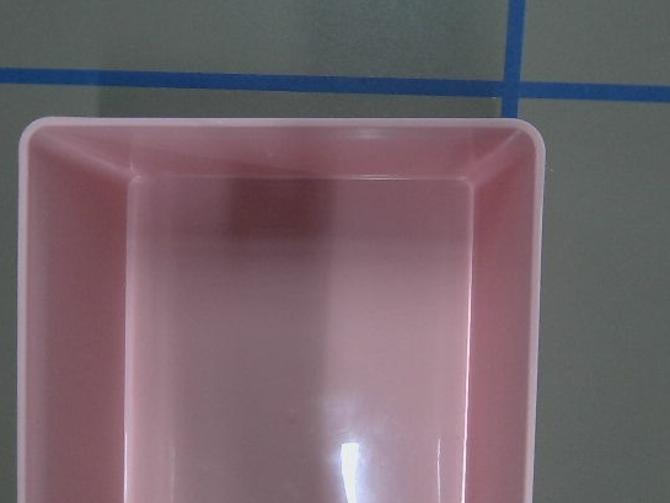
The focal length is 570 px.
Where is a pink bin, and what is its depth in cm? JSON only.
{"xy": [278, 314], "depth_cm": 36.7}
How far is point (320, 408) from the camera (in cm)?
36.7
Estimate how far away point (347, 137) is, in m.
0.28
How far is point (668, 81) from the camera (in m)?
0.35
